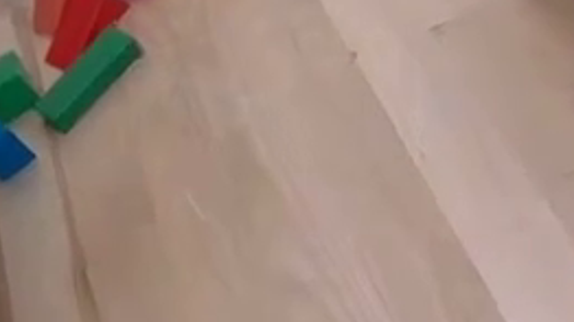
depth at the surface at <268, 108> - 0.427 metres
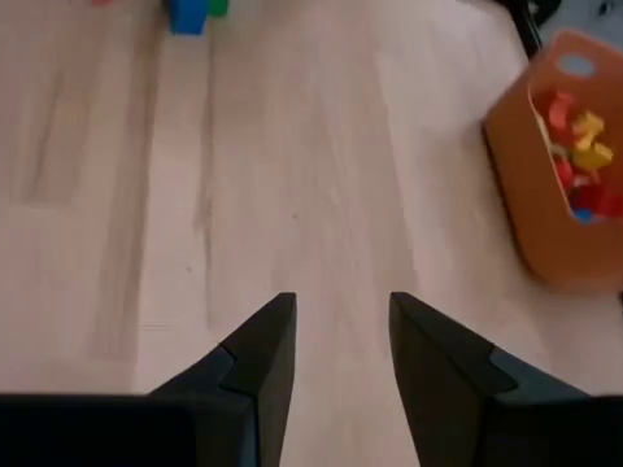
depth at the surface at <492, 23> - 0.667 metres
